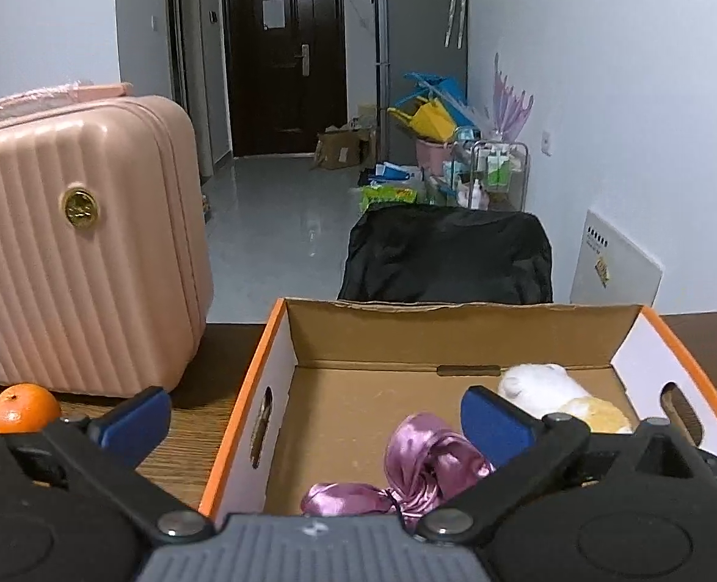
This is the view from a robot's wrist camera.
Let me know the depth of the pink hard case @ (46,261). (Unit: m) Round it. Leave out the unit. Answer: 0.26
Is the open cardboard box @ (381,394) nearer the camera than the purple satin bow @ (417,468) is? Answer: No.
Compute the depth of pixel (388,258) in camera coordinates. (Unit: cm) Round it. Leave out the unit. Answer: 111
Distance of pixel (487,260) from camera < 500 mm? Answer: No.
